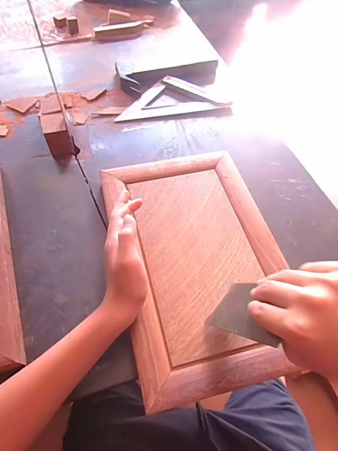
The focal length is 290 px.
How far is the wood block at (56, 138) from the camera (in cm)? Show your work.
Edges: (49, 113), (65, 158)
Physical span ≈ 9.0 cm
Span in pixels = √((65 − 49)² + (158 − 113)²) = 48 px
Depth = focal length × physical span ÷ span in pixels = 290 × 9.0 ÷ 48 = 54.4 cm
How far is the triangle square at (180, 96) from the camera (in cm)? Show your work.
Edges: (115, 117), (232, 106)
Physical span ≈ 26.5 cm
Span in pixels = √((232 − 115)² + (117 − 106)²) = 118 px
Depth = focal length × physical span ÷ span in pixels = 290 × 26.5 ÷ 118 = 65.1 cm
